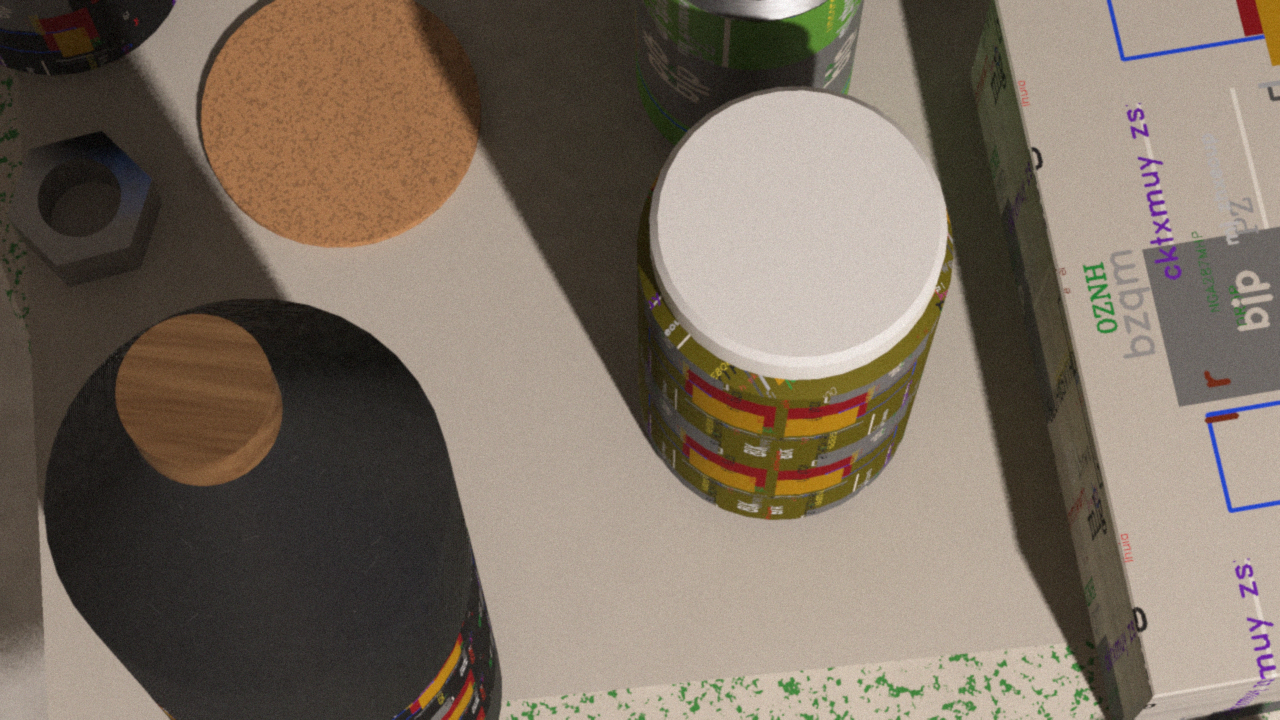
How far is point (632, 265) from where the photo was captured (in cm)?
90.1

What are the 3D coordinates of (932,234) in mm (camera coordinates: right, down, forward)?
(73, -31, 742)

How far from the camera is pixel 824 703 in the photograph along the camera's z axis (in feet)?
2.828

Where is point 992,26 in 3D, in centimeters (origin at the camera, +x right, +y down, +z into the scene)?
(10.3, -9.7, 86.6)

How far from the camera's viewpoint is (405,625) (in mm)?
641

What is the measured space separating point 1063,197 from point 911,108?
9.2cm

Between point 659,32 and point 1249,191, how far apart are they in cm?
17.2

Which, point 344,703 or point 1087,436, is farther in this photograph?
point 1087,436

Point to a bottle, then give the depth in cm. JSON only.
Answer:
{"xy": [270, 524], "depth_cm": 59.4}

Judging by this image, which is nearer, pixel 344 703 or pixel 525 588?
pixel 344 703

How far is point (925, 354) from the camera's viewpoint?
0.785m

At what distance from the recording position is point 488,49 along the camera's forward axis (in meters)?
0.922

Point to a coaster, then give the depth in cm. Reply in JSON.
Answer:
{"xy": [341, 118], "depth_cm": 91.1}

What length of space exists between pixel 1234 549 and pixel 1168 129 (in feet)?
0.403

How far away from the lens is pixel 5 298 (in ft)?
5.627

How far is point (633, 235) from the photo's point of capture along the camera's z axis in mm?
904

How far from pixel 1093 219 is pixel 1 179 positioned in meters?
0.332

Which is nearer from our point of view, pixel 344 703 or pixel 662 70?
pixel 344 703

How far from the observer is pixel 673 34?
2.713ft
